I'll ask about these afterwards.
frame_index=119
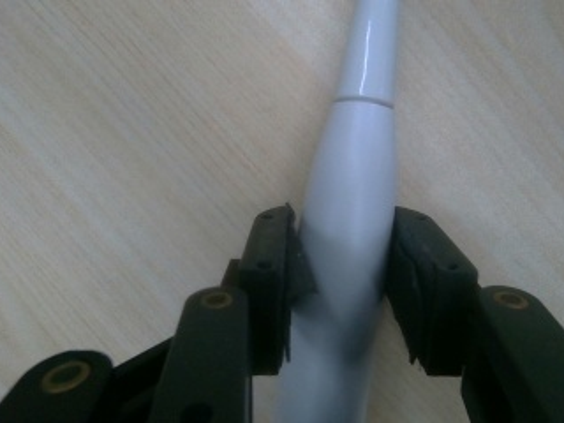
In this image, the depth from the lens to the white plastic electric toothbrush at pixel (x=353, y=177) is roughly 0.084 m.
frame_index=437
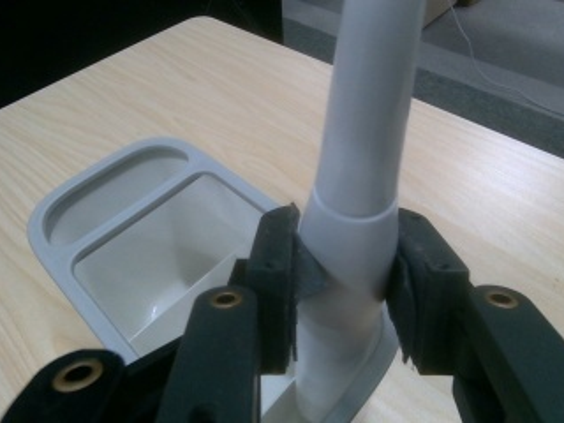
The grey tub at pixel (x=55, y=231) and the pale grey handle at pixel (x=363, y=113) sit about 0.143 m from each other.
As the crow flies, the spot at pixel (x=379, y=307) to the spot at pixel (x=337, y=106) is 0.053 m.
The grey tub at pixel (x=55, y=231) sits 0.161 m from the camera.
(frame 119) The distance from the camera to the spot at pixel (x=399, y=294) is 0.086 m.
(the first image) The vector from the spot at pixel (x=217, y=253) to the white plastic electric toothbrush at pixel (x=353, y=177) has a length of 0.057 m.
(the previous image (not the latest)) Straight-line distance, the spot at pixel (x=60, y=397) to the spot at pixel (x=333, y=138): 0.068 m.
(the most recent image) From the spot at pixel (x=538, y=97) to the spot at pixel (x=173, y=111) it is 1.525 m.
